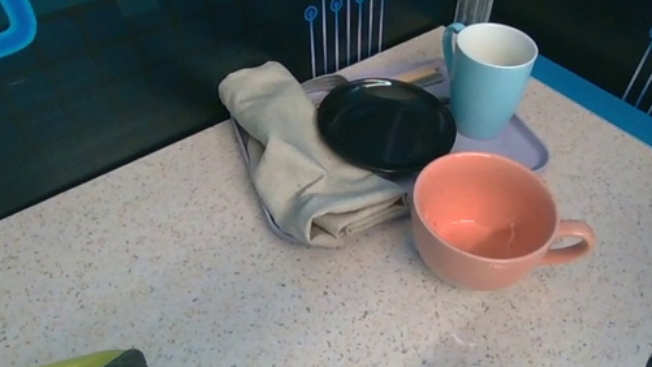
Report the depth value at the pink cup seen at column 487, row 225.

45.8 cm from the camera.

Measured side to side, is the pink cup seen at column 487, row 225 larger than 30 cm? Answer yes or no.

No.

